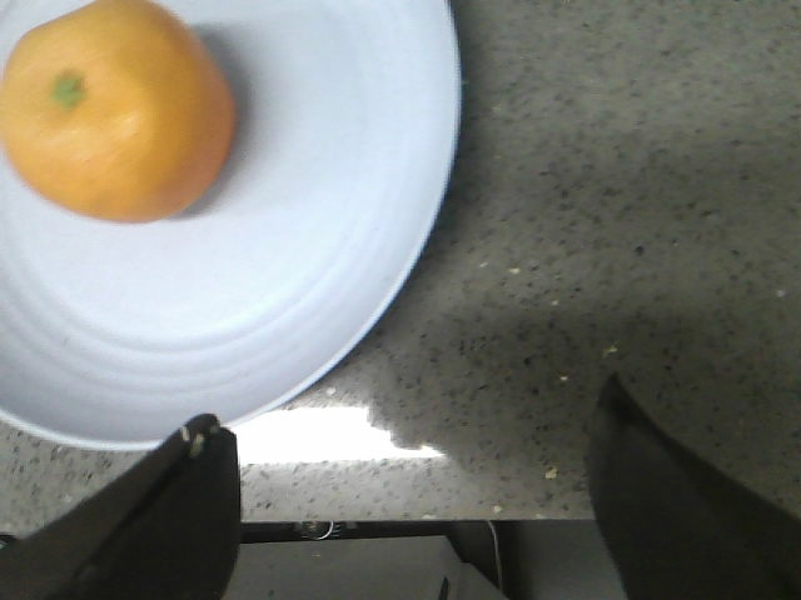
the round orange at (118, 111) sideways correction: 0.089m left
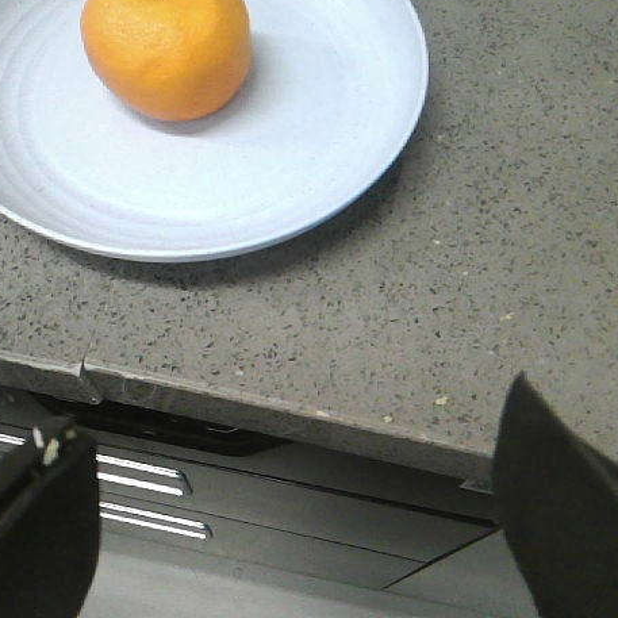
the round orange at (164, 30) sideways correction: 0.051m left
